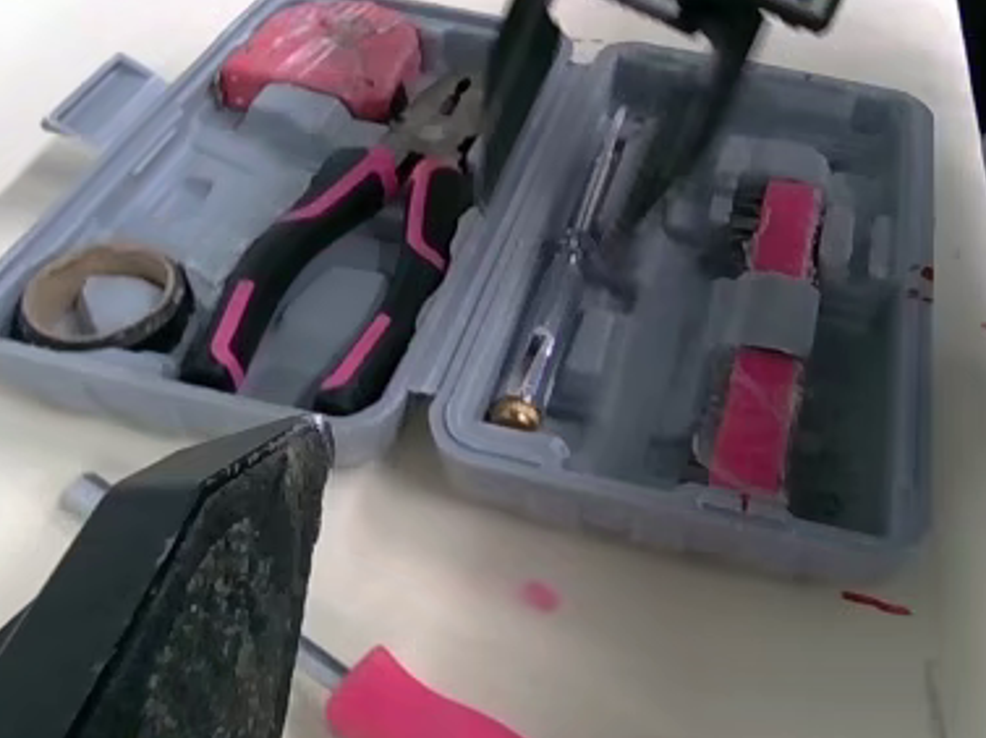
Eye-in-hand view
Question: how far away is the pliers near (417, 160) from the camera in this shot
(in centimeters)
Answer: 31.2cm, roughly.

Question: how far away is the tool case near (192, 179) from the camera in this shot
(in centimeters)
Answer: 31.0cm, roughly.

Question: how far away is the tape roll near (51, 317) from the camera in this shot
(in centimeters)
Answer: 26.0cm, roughly.

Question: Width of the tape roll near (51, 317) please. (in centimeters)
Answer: I'd say 4.2cm.

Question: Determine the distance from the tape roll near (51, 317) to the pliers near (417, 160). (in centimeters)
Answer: ~11.1cm

